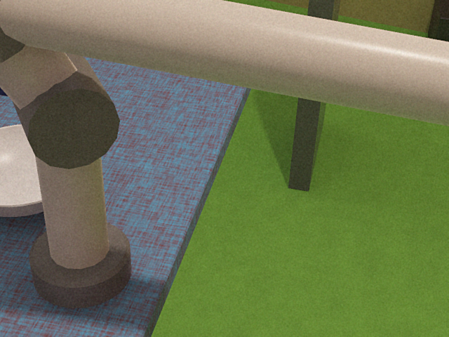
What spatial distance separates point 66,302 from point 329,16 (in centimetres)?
150.3

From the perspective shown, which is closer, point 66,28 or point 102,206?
point 66,28

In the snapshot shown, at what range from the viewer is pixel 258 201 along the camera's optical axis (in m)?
2.288

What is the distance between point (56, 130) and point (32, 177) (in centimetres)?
28.3

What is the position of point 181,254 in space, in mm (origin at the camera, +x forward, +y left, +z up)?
(738, 46, -91)

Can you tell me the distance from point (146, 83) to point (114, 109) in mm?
459

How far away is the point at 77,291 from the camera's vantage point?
0.634 meters

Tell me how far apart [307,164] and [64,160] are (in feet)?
5.790

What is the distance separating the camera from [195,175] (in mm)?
826

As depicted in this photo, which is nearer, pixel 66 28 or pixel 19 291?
pixel 66 28

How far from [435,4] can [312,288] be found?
1.837m

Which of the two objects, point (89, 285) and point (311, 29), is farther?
point (89, 285)

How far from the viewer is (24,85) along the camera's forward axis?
20.47 inches

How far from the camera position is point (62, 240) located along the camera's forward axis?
62.5cm

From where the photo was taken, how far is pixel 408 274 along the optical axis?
2036 mm

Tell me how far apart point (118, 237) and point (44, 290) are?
0.086 metres

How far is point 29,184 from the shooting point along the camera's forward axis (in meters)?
0.792

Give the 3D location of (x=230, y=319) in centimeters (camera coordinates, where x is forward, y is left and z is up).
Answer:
(187.4, -1.6, -40.8)

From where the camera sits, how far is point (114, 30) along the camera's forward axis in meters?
0.462

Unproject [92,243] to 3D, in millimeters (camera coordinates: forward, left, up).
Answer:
(634, 121, -69)

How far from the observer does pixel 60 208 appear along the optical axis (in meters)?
0.602
